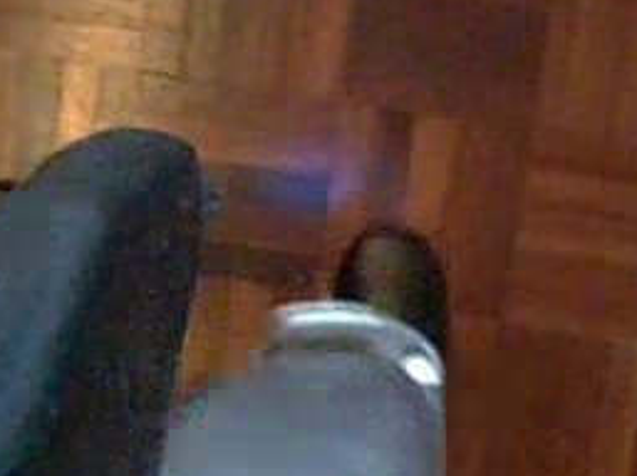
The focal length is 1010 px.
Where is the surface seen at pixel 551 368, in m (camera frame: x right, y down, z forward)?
(0.157, 0.088, 0.661)

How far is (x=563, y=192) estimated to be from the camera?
64.2cm

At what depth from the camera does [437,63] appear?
0.639 metres

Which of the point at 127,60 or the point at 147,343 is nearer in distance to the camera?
the point at 147,343

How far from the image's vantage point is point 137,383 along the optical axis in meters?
0.081

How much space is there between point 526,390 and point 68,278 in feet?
2.053

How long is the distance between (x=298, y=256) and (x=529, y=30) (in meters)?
0.212

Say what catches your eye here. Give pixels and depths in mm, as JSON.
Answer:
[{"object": "brown parquet wood floor", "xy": [472, 58], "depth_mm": 636}]

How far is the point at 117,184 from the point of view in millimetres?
83

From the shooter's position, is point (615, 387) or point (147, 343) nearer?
point (147, 343)

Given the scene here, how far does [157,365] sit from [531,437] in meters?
0.619

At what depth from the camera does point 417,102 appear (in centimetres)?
64.5

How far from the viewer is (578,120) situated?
0.632m

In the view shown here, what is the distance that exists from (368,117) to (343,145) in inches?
0.95

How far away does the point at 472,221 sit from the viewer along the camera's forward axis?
2.142 ft

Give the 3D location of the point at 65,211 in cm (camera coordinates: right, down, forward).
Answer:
(-1.9, -0.2, 7.7)

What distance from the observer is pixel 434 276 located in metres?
0.639
